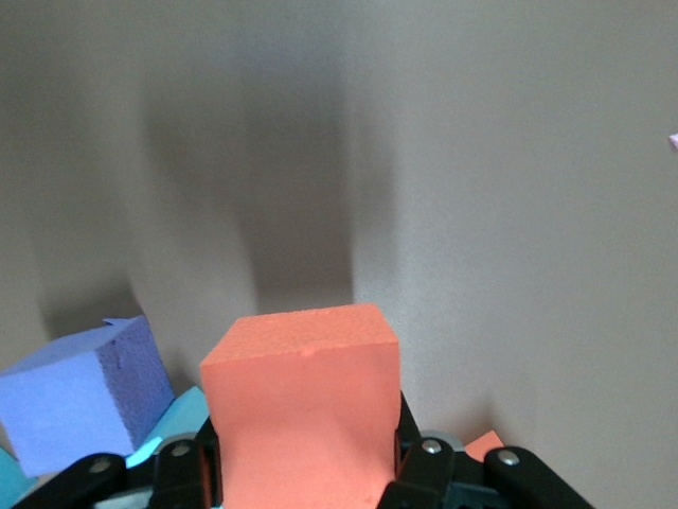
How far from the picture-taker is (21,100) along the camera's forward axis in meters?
0.239

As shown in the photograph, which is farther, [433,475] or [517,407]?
[517,407]

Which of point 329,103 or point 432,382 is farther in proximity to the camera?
point 432,382

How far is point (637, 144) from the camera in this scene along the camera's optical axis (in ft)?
0.818

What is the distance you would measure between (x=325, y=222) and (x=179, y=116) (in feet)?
0.351

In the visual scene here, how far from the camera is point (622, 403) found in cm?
27.7

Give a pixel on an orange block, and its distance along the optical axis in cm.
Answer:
(302,407), 12.1 cm

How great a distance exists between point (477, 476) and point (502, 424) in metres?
0.195

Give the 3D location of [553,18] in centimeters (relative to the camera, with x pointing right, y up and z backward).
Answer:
(12.4, 13.9, -23.7)

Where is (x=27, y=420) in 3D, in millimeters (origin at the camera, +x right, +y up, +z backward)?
(-164, -86, -212)

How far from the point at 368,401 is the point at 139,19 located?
0.244 meters

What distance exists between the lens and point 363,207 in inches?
9.96

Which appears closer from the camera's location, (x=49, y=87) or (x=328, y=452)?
(x=328, y=452)

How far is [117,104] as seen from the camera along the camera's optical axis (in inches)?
9.45

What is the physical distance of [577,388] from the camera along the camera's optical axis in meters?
0.275

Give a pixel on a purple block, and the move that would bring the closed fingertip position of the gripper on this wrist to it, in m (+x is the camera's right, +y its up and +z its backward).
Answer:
(79, 399), offset (-0.125, -0.014, -0.047)

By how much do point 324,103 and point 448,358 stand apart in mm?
180

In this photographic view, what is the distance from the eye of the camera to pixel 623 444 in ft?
0.926

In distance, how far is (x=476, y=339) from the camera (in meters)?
0.268
